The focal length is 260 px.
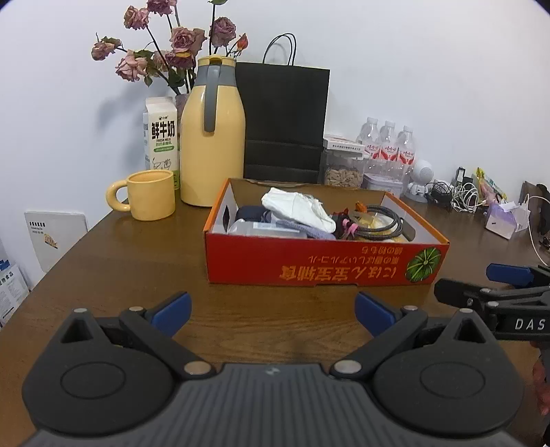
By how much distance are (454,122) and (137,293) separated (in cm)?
99.7

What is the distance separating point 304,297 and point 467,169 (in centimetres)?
88.6

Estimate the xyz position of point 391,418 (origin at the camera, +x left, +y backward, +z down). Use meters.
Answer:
(-0.025, -0.039, 0.040)

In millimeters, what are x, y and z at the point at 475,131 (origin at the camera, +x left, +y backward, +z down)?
(-751, -678, -365)

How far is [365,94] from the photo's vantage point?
65.3 cm

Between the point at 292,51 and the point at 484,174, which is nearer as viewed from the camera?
the point at 292,51

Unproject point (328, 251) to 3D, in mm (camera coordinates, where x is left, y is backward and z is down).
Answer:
(-63, -287, 24)

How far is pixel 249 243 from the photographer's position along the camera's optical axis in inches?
10.93

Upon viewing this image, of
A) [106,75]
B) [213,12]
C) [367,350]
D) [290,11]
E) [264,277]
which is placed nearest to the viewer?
[367,350]

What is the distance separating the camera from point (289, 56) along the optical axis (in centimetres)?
59.9

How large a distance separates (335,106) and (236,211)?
1.496 ft

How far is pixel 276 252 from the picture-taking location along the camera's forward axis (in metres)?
0.285

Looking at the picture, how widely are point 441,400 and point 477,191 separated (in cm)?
94.4

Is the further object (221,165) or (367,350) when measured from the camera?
(221,165)

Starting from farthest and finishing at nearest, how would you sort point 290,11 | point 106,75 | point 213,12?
1. point 106,75
2. point 290,11
3. point 213,12

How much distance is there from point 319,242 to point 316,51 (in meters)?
0.614

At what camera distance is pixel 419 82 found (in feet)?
2.040

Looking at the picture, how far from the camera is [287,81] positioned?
1.793ft

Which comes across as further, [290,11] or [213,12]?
[290,11]

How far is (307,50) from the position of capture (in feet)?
1.951

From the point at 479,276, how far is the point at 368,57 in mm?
651

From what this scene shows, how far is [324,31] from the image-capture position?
0.565 m

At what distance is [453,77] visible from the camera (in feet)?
1.962
